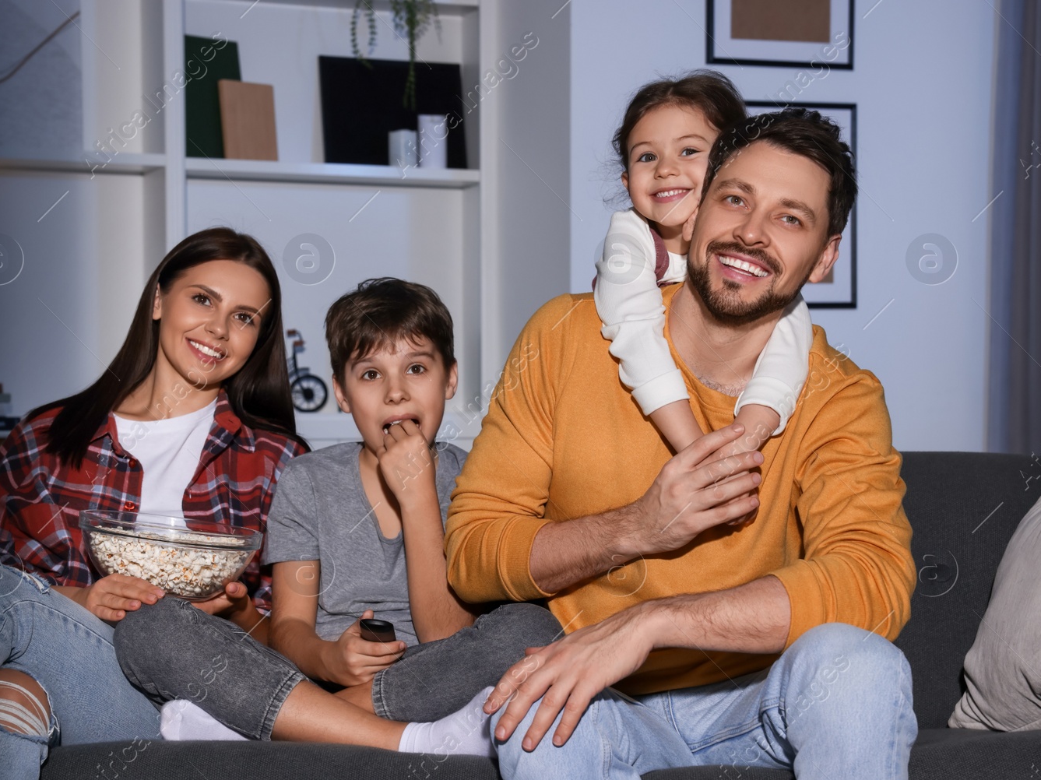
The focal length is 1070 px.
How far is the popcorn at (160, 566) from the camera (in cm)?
154.2
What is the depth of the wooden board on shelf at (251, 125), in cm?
315.6
